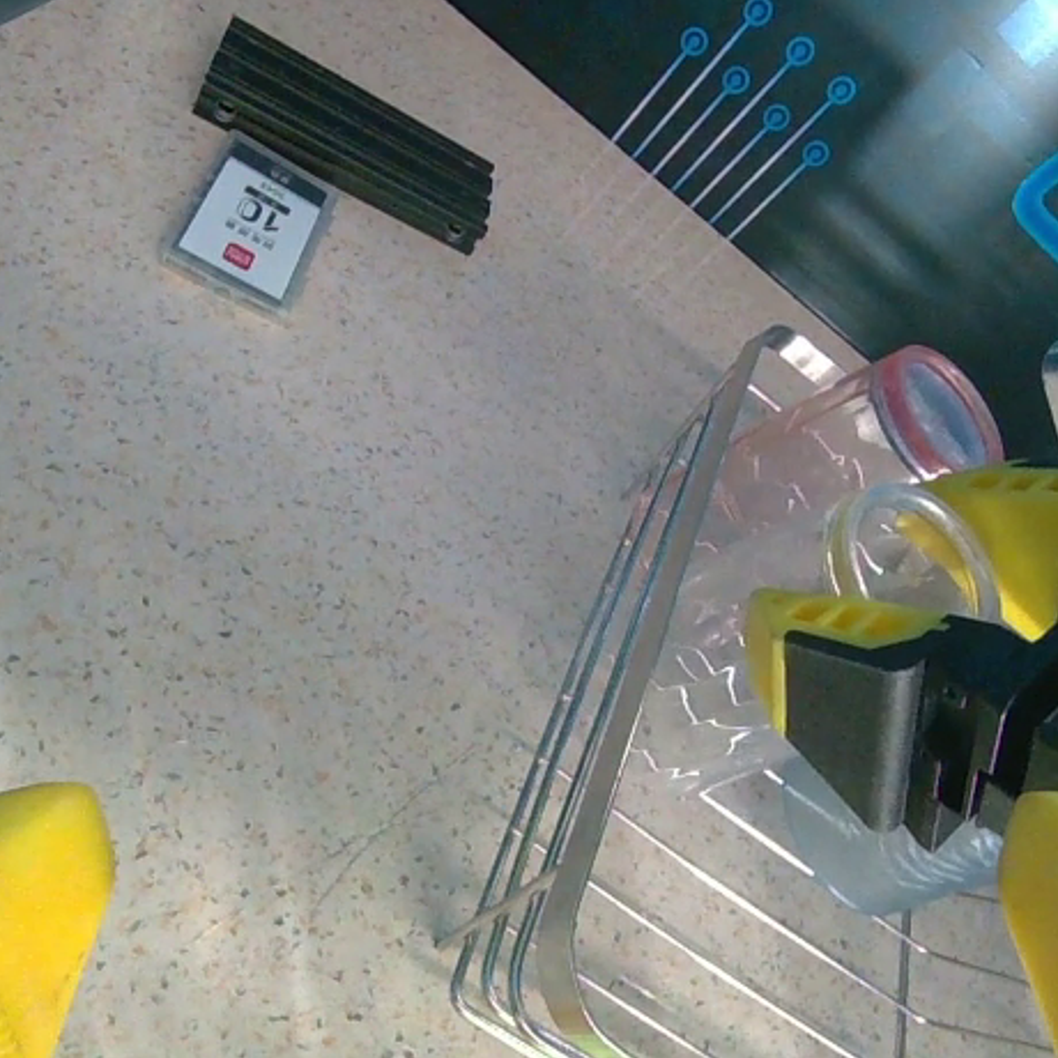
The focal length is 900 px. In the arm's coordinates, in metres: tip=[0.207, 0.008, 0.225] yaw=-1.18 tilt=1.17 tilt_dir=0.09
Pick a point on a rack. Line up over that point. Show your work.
Rack: at (601, 911)
Spot straight below the gripper: (100, 1002)
Offset right in the image ~ 0.171 m
Offset up in the image ~ 0.043 m
Image right, in the arm's axes = (cos(yaw), sin(yaw)) = (cos(-1.18), sin(-1.18)) = (0.381, -0.925)
Image up, in the arm's axes = (-sin(yaw), cos(yaw)) = (0.925, 0.381)
Move = offset right * image right + offset up * image up = 0.171 * (0.381, -0.925) + 0.043 * (0.925, 0.381) = (0.105, -0.142) m
Target = tip + move = (0.207, 0.008) + (0.105, -0.142) = (0.312, -0.134) m
Distance to move = sqrt(0.105**2 + (-0.142)**2) = 0.177 m
Lined up before the move (within 0.02 m)? 0.177 >= 0.02, so no
